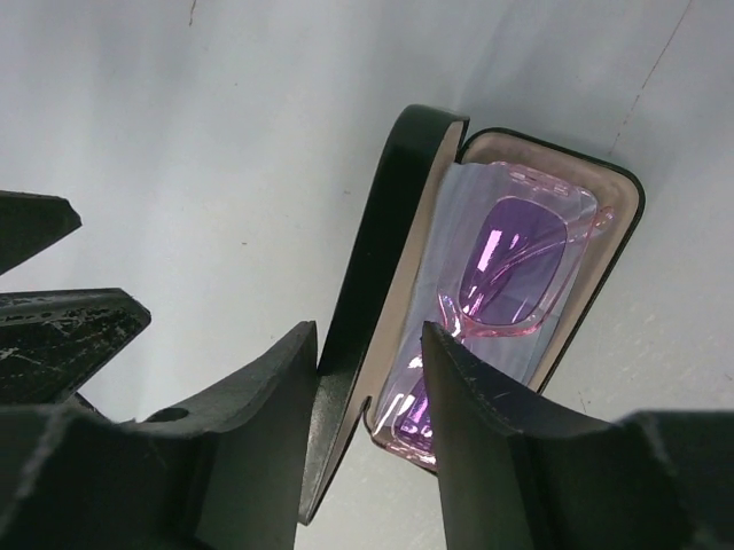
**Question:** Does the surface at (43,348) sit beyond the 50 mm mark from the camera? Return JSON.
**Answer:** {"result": true}

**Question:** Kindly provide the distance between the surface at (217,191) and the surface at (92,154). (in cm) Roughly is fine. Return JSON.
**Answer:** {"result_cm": 10}

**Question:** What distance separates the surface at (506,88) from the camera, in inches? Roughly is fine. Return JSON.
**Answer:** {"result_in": 7}

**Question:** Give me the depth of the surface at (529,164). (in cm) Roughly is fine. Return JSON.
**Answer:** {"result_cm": 17}

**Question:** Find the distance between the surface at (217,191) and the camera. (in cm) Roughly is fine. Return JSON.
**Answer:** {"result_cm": 25}

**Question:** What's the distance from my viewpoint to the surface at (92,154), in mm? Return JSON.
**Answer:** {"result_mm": 280}

